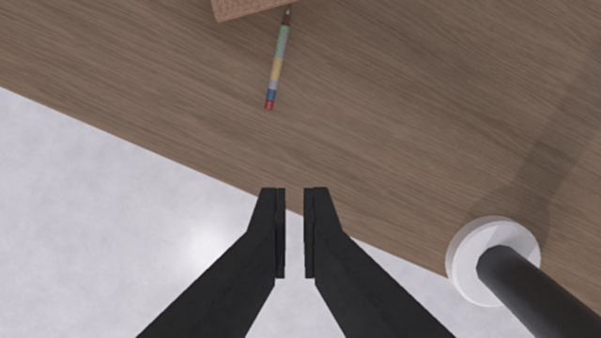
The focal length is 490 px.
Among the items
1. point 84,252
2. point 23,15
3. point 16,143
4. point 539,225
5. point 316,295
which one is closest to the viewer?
point 23,15

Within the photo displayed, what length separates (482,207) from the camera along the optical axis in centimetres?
48.0

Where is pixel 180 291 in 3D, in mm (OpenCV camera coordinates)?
(-339, 347, 1388)

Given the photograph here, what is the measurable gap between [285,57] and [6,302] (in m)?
1.299

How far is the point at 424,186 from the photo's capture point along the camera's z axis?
469 mm

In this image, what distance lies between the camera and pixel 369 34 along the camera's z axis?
43.2cm

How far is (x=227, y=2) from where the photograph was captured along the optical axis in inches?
15.18

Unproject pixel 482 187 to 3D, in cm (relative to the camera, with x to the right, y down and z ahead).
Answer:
(17.6, 1.8, 47.5)

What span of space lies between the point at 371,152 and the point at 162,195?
0.972 meters

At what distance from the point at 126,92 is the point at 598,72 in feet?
1.421

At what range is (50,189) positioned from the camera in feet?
4.221

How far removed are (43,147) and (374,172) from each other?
1085 mm

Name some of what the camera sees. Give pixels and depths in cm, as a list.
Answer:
- pen [277, 63]: 42.2 cm

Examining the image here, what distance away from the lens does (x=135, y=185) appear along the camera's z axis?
51.43 inches

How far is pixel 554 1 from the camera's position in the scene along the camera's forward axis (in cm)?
44.1

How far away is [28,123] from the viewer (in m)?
1.244

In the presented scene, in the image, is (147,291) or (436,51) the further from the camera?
(147,291)

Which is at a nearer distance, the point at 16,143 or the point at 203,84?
the point at 203,84
